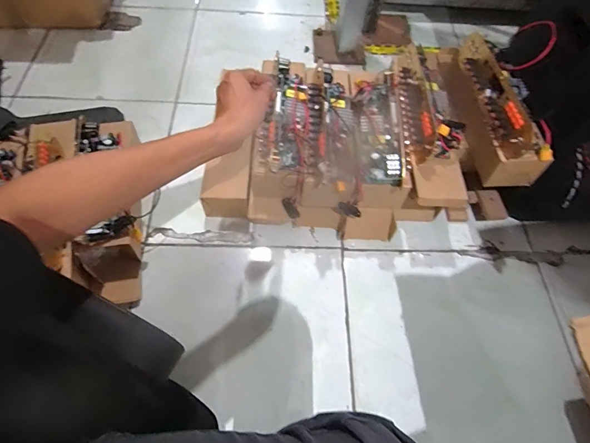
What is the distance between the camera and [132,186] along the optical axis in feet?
1.329

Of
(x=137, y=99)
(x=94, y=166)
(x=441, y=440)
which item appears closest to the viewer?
(x=94, y=166)

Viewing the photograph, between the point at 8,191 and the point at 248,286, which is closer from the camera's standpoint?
the point at 8,191

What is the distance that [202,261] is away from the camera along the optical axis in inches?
29.14

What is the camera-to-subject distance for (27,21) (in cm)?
107.4

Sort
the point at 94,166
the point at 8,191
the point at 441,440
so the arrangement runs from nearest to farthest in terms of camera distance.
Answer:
the point at 8,191
the point at 94,166
the point at 441,440

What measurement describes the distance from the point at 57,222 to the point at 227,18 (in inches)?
38.75

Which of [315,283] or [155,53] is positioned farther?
[155,53]

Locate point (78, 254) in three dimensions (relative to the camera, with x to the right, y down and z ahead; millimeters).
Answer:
(-376, 57, 641)

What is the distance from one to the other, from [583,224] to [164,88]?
1035 millimetres

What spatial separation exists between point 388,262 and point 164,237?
1.505ft

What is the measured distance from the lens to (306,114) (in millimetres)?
692

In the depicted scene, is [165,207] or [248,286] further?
[165,207]

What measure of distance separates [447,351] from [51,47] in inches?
48.80

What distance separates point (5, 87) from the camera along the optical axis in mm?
930

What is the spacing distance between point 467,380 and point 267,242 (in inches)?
17.11

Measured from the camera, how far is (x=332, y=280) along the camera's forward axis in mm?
728

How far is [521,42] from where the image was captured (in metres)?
0.800

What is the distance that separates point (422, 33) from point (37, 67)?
1071mm

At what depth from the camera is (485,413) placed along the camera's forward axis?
594 mm

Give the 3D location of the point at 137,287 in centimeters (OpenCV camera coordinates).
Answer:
(-29.6, 12.4, 69.6)

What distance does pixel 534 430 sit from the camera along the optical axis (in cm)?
58.9

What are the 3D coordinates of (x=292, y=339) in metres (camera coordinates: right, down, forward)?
(-0.005, 0.211, 0.664)
